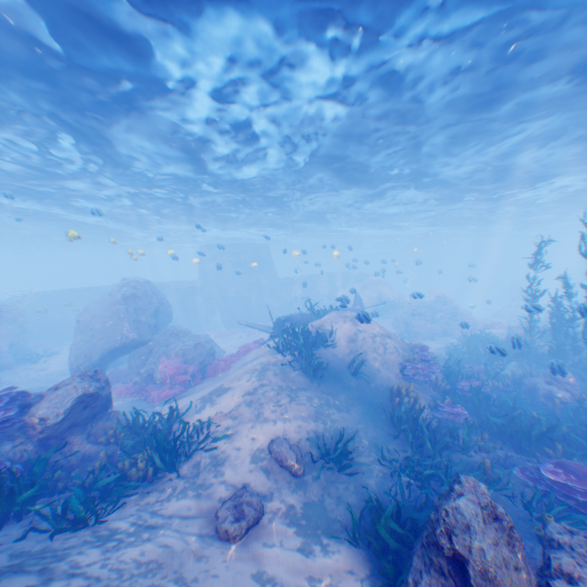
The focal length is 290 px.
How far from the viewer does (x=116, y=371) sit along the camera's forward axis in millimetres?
17312

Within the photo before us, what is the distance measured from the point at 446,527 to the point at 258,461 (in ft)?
16.5

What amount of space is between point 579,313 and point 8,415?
16.2 meters

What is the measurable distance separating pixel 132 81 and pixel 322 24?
693 centimetres

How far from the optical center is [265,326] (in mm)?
21656

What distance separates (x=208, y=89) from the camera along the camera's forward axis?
11.1m

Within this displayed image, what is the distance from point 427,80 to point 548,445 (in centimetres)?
1293

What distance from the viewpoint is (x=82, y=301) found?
104 feet

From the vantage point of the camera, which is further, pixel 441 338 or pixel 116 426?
pixel 441 338

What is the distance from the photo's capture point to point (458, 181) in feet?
73.3

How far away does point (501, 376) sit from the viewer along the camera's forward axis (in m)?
13.3

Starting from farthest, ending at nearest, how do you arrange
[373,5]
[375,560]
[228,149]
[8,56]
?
[228,149], [8,56], [373,5], [375,560]

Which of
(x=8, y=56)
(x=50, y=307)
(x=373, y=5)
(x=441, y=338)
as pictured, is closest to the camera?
(x=373, y=5)

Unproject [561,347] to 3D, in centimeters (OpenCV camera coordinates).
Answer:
(1285, 257, 1405)

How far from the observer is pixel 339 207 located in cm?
2936

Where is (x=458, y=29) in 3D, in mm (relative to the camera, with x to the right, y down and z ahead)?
(4904, -7854, 8742)

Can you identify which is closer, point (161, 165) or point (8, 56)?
point (8, 56)

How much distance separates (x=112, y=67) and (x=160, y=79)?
1.46 meters

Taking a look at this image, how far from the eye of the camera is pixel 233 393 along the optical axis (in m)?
10.0

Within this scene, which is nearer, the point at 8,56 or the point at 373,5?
the point at 373,5

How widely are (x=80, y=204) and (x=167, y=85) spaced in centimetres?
2057

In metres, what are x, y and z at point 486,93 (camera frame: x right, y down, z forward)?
(7.75, -8.04, 11.78)

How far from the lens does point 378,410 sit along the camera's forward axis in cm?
1034
